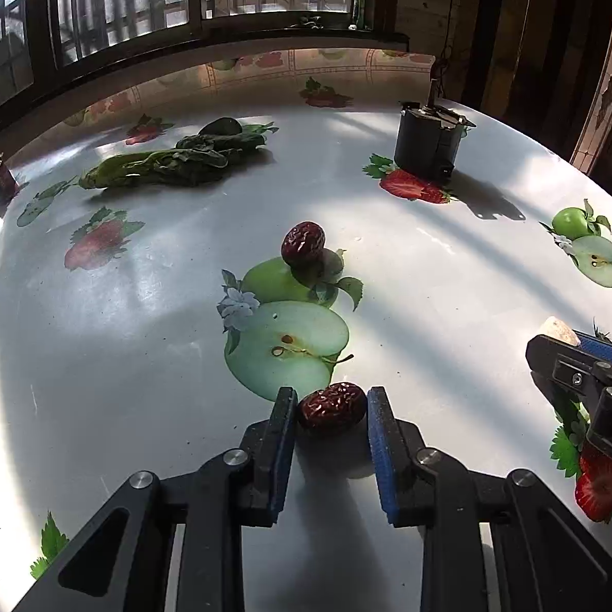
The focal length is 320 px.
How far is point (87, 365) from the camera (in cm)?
13.1
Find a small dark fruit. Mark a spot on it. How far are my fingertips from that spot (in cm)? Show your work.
Where the fingertips would meet: pixel (331, 395), depth ~ 13.1 cm
Small dark fruit: pixel (329, 411), depth ~ 11.0 cm
Forward = object depth - fingertip depth = 11.0 - 13.1 = -2.1 cm
Right of the fingertips ~ -0.1 cm
Down from the fingertips ~ 0.0 cm
Distance = sqrt(forward**2 + right**2 + down**2) = sqrt((-2.1)**2 + (-0.1)**2 + 0.0**2) = 2.1 cm
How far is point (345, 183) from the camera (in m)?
0.24
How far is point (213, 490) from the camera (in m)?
0.06
